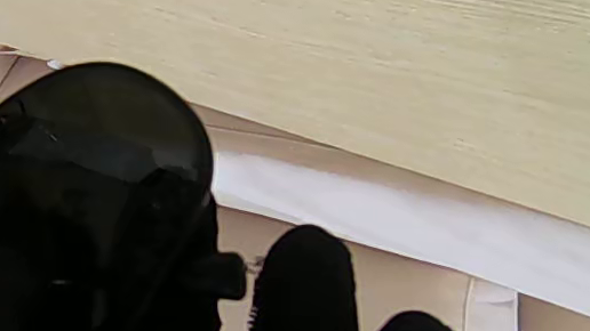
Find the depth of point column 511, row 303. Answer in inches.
19.3 inches
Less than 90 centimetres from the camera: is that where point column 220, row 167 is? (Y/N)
Y
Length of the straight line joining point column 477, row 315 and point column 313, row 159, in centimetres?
18.8 centimetres
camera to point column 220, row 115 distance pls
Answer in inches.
25.2 inches
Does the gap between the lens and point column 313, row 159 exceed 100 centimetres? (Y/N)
N
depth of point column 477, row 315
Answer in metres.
0.489 metres
